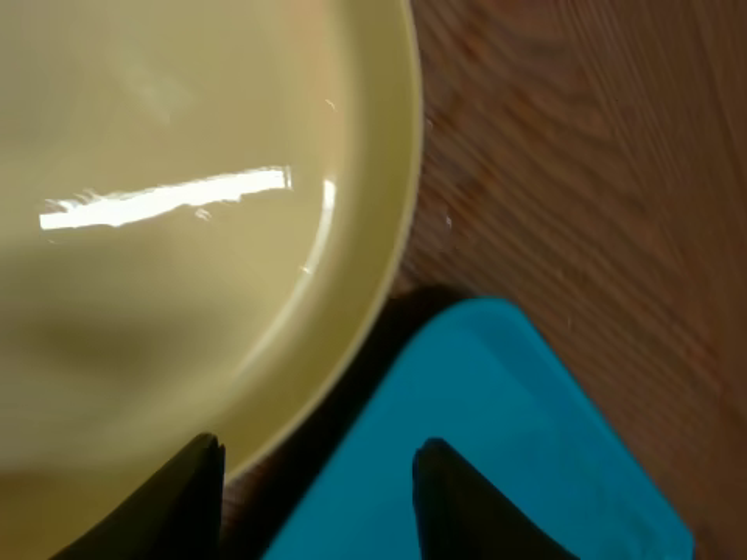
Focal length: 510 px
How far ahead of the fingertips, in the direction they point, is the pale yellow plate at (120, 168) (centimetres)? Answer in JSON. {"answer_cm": 5}
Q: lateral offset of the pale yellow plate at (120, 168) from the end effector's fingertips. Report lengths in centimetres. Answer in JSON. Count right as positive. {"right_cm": -5}
